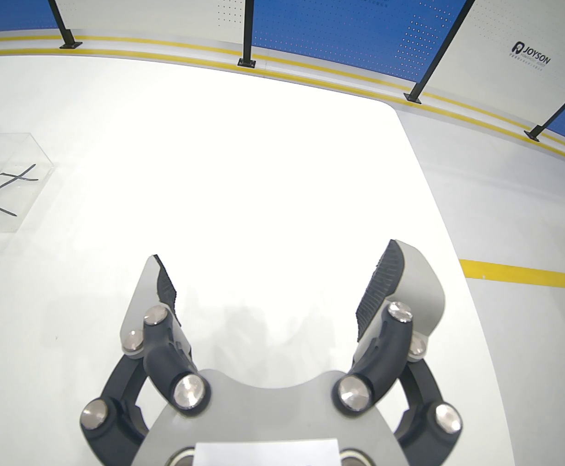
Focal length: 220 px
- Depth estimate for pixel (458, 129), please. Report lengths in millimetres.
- 1886 millimetres
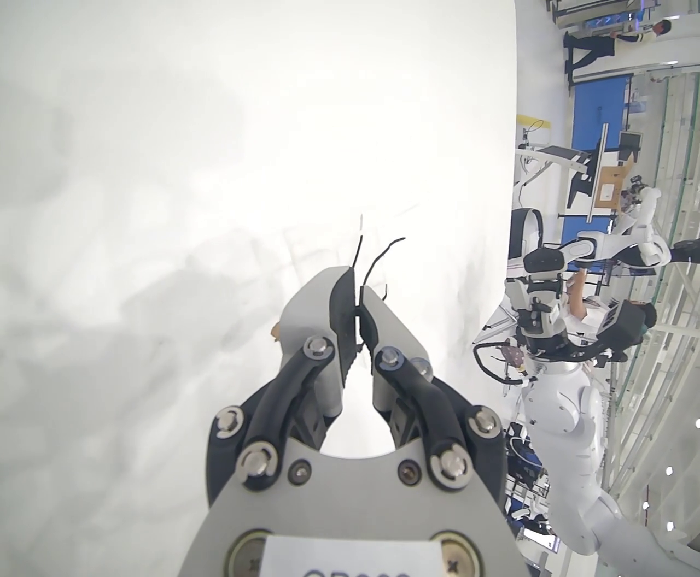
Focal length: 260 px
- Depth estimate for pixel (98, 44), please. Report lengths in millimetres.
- 89 millimetres
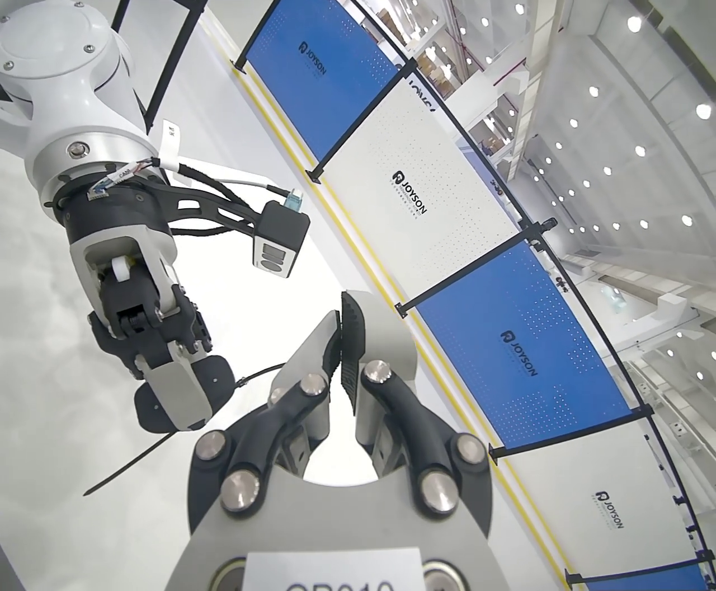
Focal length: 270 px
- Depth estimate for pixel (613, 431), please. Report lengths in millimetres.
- 1758 millimetres
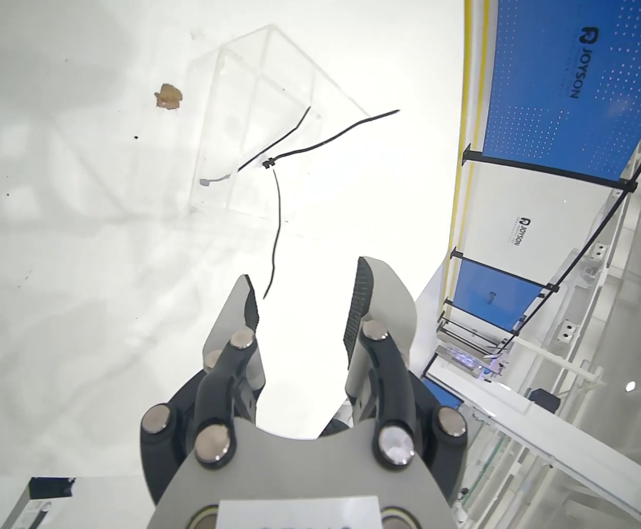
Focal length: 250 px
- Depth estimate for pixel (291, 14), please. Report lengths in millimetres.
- 151 millimetres
